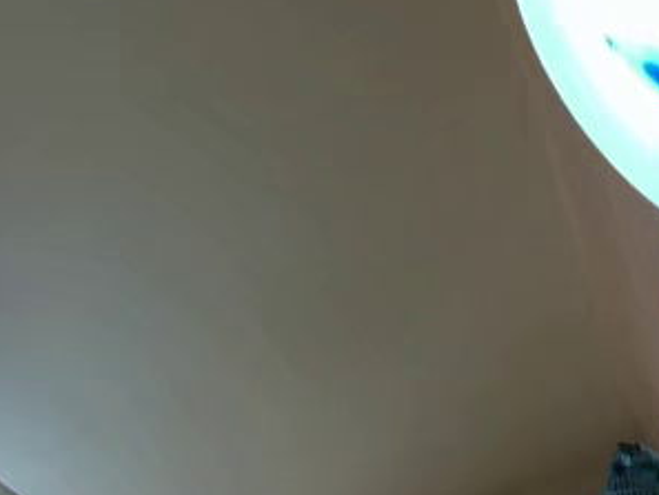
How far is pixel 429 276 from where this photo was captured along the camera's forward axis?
2.612 feet

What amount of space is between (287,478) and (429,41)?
23.80 inches

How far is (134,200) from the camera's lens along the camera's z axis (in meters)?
0.659

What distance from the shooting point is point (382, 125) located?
667 mm

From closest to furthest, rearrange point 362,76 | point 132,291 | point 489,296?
point 362,76
point 132,291
point 489,296

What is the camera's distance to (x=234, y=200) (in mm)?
683

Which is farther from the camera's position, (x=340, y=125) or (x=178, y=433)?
(x=178, y=433)

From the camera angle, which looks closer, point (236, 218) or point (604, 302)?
point (236, 218)

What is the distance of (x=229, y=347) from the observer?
797 millimetres

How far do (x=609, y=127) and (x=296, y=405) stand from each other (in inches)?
22.86

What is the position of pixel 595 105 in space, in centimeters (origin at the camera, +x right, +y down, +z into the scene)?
(13.9, -7.5, 39.1)

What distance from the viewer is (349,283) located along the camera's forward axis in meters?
0.776

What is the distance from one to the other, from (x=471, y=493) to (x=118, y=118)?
75.3 centimetres

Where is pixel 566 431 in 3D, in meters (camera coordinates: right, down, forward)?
(0.316, 0.246, 1.018)

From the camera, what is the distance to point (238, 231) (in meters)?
0.706

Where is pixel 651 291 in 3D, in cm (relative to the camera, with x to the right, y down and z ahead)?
(25.9, 3.5, 61.5)

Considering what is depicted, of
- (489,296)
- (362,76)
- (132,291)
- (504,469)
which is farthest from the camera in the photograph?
(504,469)

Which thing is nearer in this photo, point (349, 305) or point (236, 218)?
point (236, 218)

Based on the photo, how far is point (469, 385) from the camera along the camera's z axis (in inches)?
36.21

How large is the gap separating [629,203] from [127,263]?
0.448 m

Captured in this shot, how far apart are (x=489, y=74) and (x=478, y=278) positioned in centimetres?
24.5

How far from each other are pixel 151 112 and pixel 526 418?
64.8 cm

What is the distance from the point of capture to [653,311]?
2.097 ft
